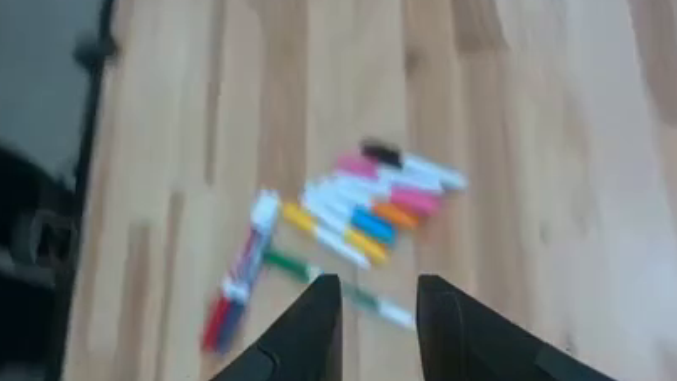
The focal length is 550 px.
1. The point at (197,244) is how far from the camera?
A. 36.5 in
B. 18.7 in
B
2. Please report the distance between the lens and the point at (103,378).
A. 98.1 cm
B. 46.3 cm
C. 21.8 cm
B
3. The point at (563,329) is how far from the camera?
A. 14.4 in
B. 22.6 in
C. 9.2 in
A
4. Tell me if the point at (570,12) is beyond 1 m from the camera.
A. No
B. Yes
A
